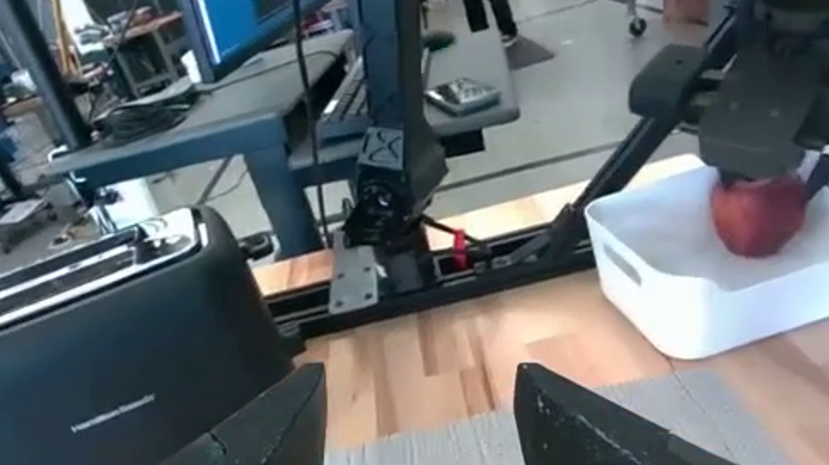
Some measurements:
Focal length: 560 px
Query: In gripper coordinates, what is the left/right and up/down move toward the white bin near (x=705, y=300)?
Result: 8.4 inches to the right and 3.1 inches down
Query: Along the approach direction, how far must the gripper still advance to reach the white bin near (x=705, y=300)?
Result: around 9.8 inches
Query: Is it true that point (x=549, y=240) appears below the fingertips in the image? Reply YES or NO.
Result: NO
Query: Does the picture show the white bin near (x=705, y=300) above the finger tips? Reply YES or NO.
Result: YES
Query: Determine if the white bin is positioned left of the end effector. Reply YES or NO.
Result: NO
